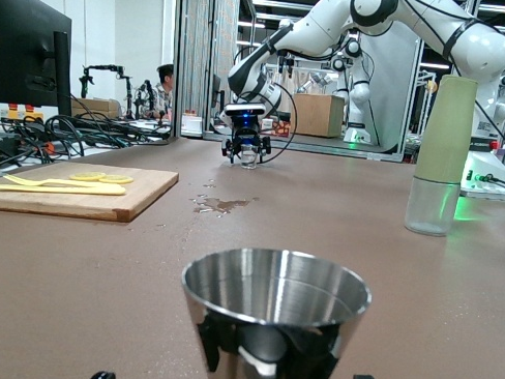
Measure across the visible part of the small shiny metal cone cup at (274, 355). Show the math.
Real size ≈ 3.6 cm
Opposite edges: (208, 373), (351, 335)
Apparent size = √((351 − 208)² + (373 − 335)²) = 148 px
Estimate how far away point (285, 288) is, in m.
0.120
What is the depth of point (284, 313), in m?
0.119
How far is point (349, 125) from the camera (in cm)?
302.8
